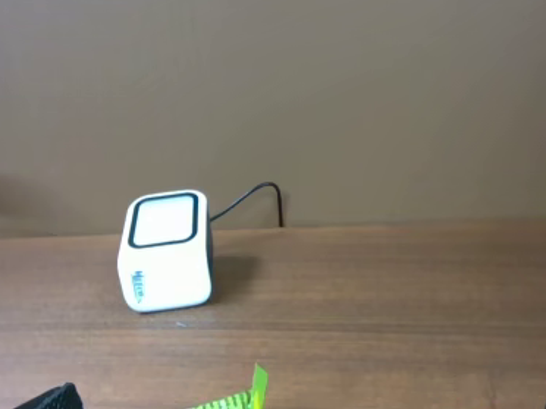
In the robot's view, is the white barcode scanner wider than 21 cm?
No
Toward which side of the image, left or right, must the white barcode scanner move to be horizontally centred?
right
